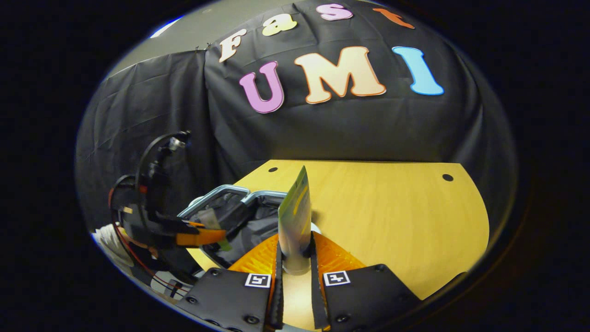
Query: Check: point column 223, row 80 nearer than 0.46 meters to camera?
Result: no
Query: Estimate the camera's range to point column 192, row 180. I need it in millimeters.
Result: about 832 millimeters
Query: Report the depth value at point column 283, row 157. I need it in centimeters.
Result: about 88.1 centimeters
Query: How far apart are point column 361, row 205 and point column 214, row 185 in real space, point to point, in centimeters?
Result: about 100.5 centimeters
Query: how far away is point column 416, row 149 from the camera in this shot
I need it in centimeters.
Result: about 50.4 centimeters
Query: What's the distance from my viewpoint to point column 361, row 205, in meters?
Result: about 0.422 meters
